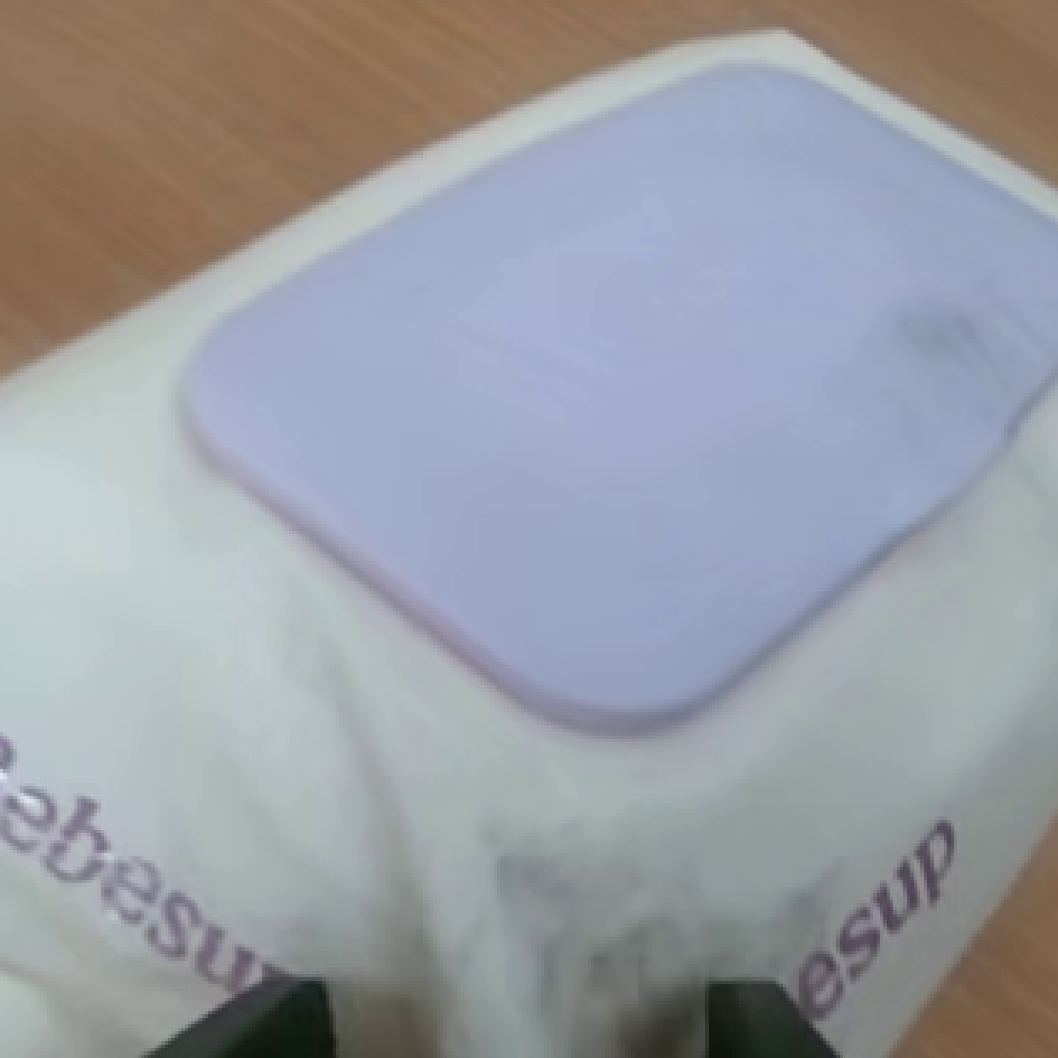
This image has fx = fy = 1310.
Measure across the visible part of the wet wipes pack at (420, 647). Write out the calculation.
Real size ≈ 11.9 cm
Opposite edges: (11, 380), (936, 985)
Size in pixels = √((936 − 11)² + (985 − 380)²) = 1105 px
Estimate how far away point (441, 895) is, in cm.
10.9
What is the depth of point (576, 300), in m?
0.14
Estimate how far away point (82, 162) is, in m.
0.25
